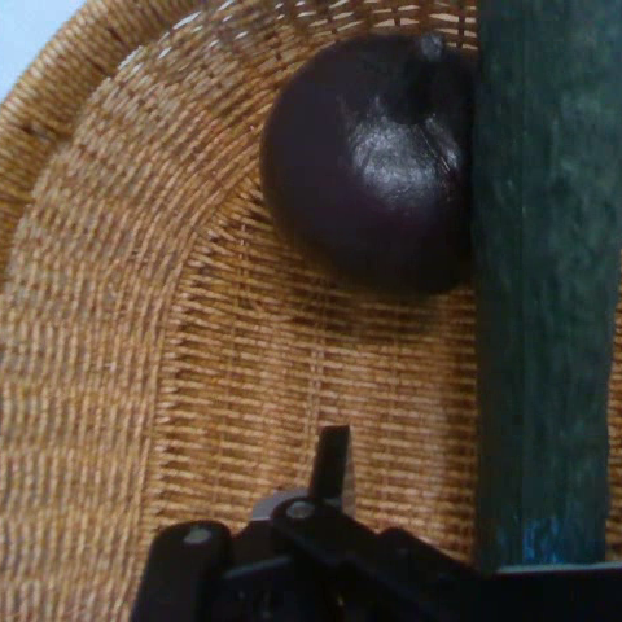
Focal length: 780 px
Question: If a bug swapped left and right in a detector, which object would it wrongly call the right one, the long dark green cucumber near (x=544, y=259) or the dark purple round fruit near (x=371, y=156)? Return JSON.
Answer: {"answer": "the dark purple round fruit"}

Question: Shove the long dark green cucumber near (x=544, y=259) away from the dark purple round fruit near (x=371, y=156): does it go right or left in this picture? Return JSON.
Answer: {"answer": "right"}

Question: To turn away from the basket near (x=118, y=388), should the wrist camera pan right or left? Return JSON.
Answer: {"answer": "right"}

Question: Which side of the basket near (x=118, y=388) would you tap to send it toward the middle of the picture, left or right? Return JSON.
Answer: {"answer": "left"}

